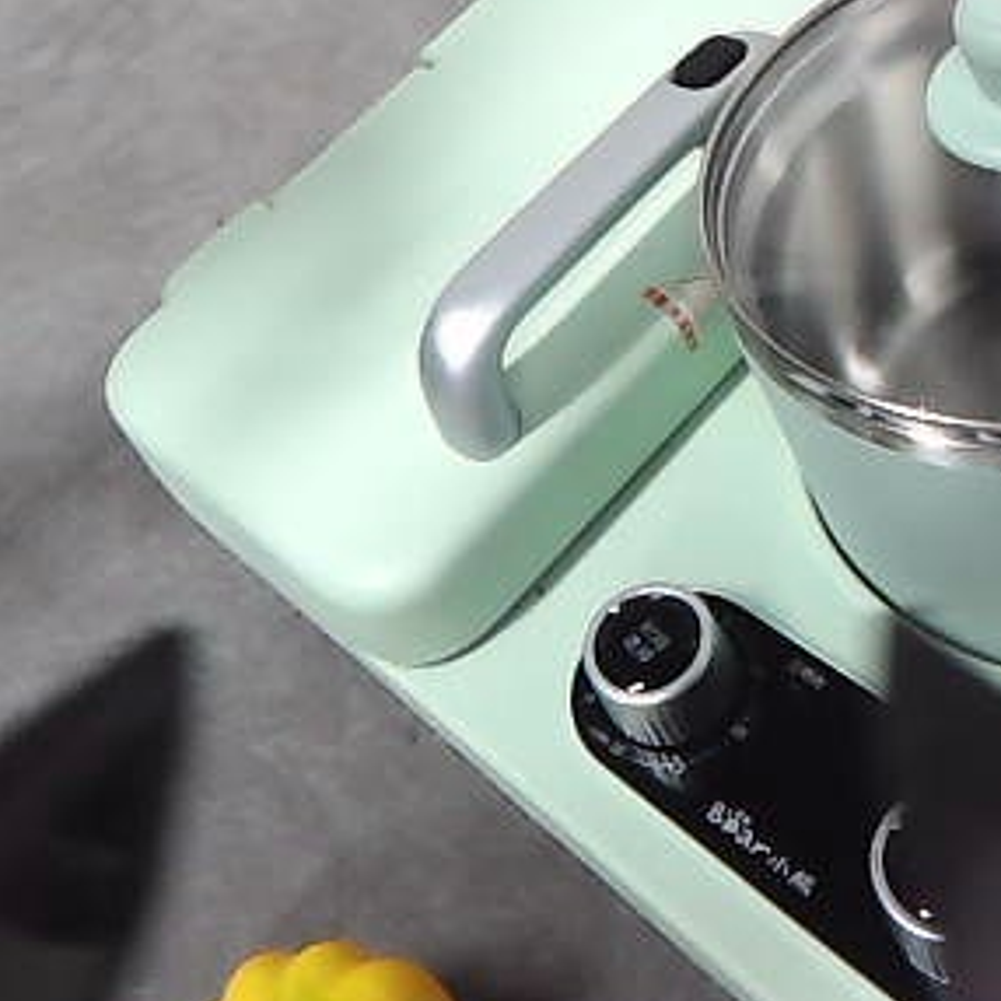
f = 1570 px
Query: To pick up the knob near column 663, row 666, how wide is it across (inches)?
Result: ~1.3 inches
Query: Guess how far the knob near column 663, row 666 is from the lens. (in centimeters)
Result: ~36.5 centimeters
